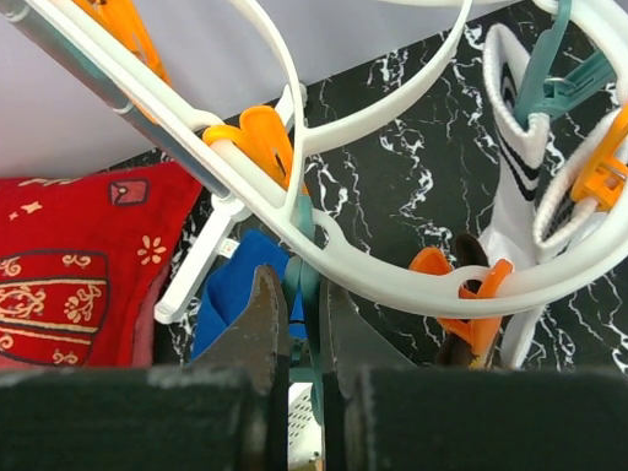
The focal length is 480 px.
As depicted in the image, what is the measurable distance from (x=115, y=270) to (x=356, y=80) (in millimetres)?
412

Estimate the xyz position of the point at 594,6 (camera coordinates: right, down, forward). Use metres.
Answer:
(0.086, -0.070, 0.144)

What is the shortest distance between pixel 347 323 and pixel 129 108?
401mm

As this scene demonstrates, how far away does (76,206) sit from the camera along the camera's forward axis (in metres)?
0.59

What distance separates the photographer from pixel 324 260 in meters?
0.12

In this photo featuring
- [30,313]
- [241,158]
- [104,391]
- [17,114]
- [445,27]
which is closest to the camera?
[104,391]

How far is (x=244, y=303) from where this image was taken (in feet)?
2.01

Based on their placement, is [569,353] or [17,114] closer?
[569,353]

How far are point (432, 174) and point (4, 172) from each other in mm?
615

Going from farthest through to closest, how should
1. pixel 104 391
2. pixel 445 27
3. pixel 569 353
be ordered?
1. pixel 445 27
2. pixel 569 353
3. pixel 104 391

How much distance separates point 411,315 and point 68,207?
43.5cm

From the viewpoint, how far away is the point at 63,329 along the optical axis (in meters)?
0.56

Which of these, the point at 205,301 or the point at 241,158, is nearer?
the point at 241,158

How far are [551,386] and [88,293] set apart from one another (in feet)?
2.04

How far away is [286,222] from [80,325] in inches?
21.07

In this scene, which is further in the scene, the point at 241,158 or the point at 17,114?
the point at 17,114

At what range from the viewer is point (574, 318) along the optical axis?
1.658ft

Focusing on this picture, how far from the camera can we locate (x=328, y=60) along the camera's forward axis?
0.66 metres

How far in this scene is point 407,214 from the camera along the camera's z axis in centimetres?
59.2

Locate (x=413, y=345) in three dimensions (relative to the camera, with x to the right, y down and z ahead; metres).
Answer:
(0.113, 0.124, 0.546)

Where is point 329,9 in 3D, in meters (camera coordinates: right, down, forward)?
(0.019, -0.275, 0.572)

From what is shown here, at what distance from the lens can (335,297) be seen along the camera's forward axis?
0.12 m

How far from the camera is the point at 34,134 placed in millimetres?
643
